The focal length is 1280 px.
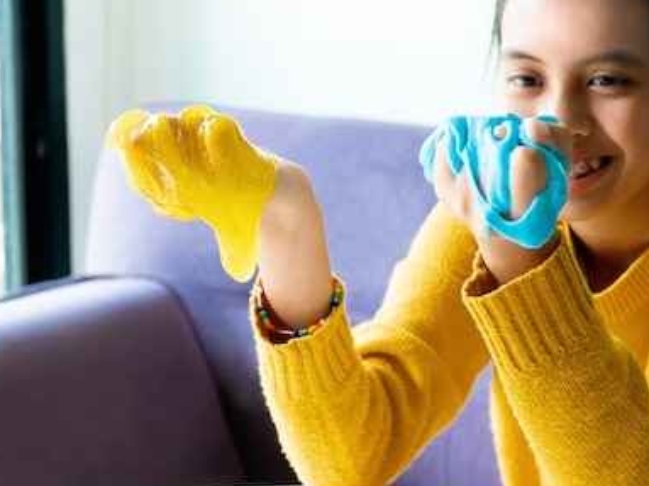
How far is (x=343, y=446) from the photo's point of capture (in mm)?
999

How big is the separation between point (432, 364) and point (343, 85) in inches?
39.0

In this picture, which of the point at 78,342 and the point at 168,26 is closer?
the point at 78,342

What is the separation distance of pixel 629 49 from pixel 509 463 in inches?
17.1

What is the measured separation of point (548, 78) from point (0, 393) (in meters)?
0.76

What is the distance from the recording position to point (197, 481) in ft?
5.63

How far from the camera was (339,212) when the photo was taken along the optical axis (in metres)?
1.70

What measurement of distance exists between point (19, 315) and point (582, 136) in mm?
818

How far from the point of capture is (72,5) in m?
2.22

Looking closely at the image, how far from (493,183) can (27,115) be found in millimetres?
1554

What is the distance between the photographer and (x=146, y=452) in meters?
1.65

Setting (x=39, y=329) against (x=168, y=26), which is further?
(x=168, y=26)

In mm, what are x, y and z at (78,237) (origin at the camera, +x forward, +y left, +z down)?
(2332, 447, -9)

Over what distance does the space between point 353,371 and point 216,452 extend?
0.79m

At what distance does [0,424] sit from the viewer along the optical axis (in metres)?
1.46

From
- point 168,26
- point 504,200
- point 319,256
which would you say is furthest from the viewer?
point 168,26

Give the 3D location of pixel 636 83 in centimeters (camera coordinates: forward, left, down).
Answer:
(105, -26, -13)

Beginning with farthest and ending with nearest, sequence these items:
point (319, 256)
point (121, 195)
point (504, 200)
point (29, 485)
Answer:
point (121, 195) > point (29, 485) > point (319, 256) > point (504, 200)

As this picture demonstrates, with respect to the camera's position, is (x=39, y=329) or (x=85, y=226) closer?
(x=39, y=329)

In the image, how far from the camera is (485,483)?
5.19 feet

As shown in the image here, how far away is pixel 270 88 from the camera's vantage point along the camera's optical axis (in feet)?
7.00

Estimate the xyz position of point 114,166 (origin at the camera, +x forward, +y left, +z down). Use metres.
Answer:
(1.93, 0.32, -0.11)

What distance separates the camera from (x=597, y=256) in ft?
3.93
